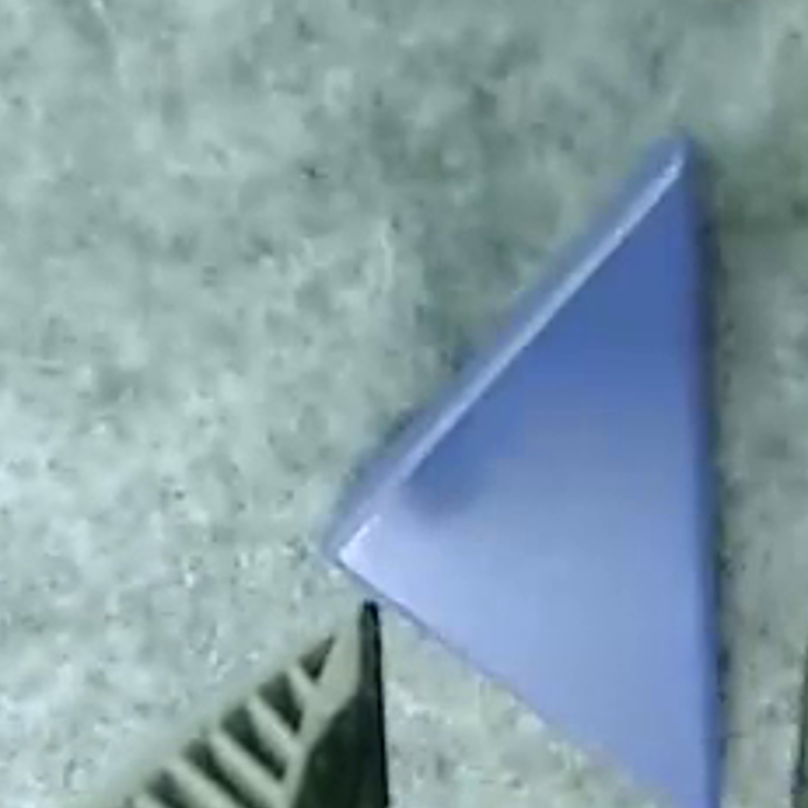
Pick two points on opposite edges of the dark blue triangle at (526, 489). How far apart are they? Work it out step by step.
True size ≈ 3.3 cm
Edge pixels: (346, 494), (713, 485)
Size in the image = sqrt((713 - 346)^2 + (494 - 485)^2) = 367 px
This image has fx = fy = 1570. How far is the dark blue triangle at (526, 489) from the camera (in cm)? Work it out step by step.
Depth = focal length * true size / size in the image = 1570 * 3.3 / 367 = 14.1 cm
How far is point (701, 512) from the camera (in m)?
0.140
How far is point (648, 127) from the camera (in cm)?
13.1
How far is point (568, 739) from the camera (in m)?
0.154
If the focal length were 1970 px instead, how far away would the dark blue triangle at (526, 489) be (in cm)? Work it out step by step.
Depth = focal length * true size / size in the image = 1970 * 3.3 / 367 = 17.7 cm
